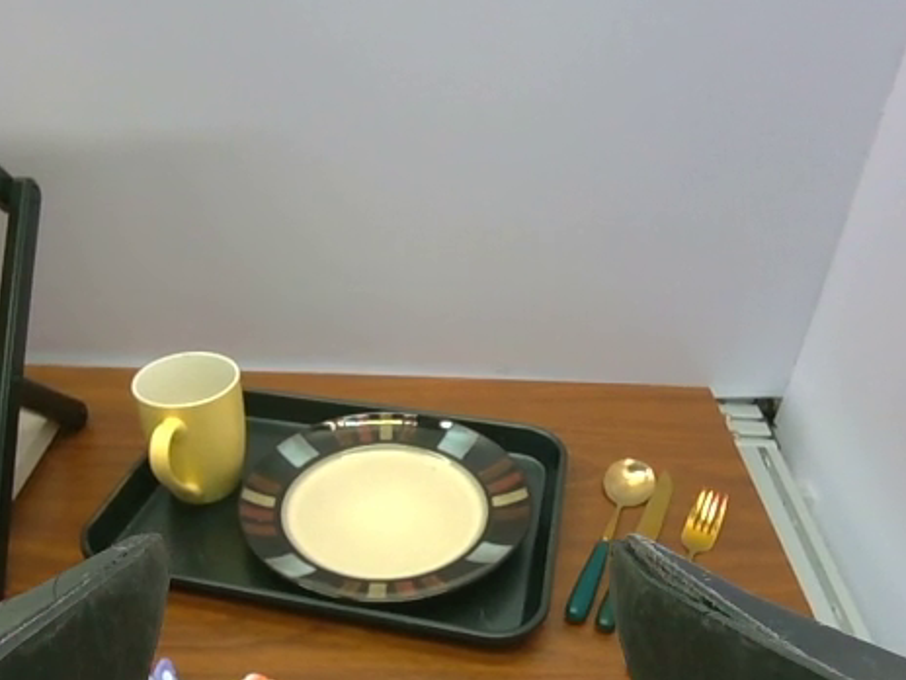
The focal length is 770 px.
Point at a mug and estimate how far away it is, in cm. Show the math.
Position in the image: (190, 401)
Endpoints: (182, 354), (200, 502)
Span in the image = √((200 − 182)² + (502 − 354)²) = 149 px
Real span ≈ 11.7 cm
Depth = focal length × real span ÷ span in the image = 770 × 11.7 ÷ 149 = 60.5 cm
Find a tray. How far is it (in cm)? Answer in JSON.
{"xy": [494, 612], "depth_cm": 52.4}
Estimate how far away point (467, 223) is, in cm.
68.6
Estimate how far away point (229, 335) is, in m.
0.777
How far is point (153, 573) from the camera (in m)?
0.143
